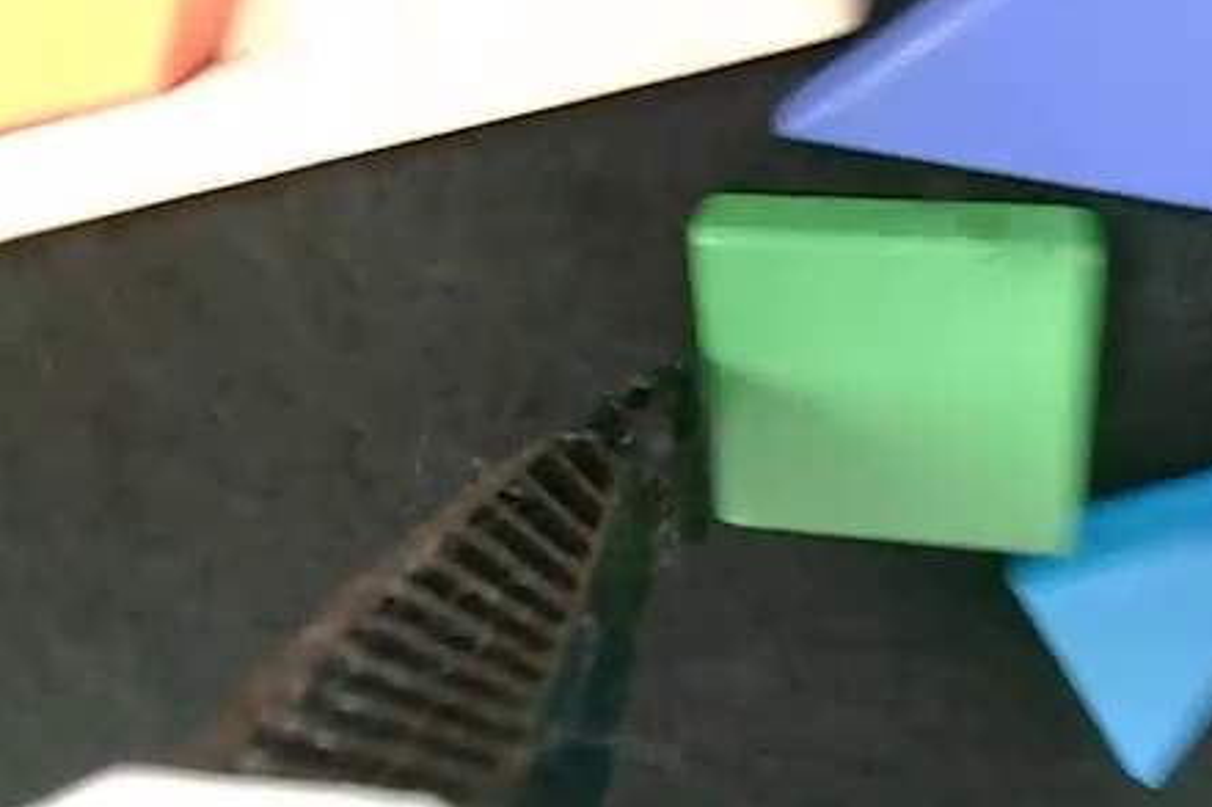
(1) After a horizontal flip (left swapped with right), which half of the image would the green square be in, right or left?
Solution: left
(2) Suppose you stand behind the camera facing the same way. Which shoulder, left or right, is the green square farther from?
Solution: left
